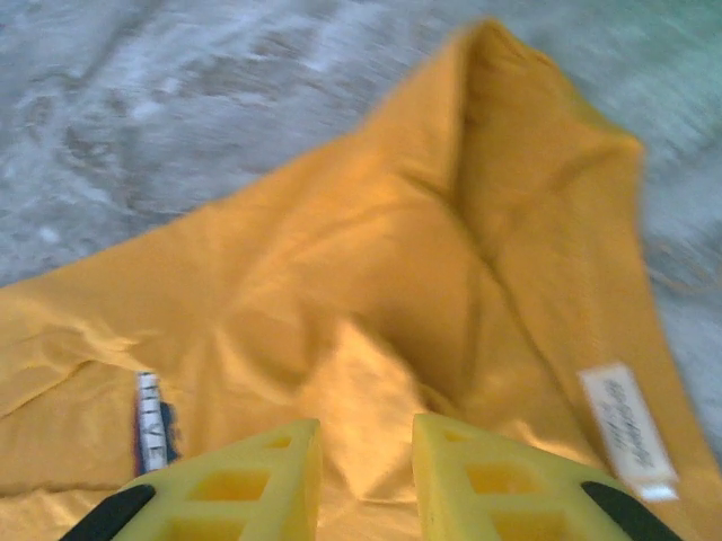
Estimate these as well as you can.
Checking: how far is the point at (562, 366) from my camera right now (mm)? 169 millimetres.
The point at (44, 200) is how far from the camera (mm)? 393 millimetres, roughly.
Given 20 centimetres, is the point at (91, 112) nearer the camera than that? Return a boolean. false
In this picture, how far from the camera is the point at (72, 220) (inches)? Its depth is about 14.4 inches.
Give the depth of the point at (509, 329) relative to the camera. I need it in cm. Close to 17.8 centimetres.
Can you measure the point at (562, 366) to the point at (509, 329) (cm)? About 2.4 centimetres, straight-line.
